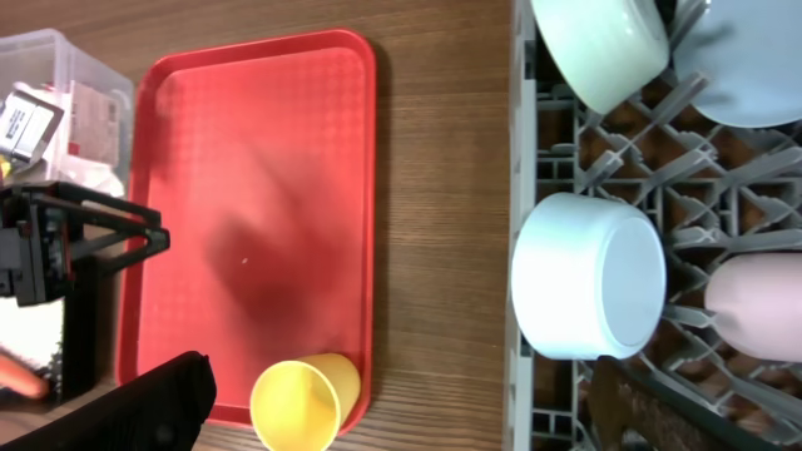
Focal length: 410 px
1. The yellow cup located at (305, 393) within 30 in of the fingers' ends? (yes/no)
yes
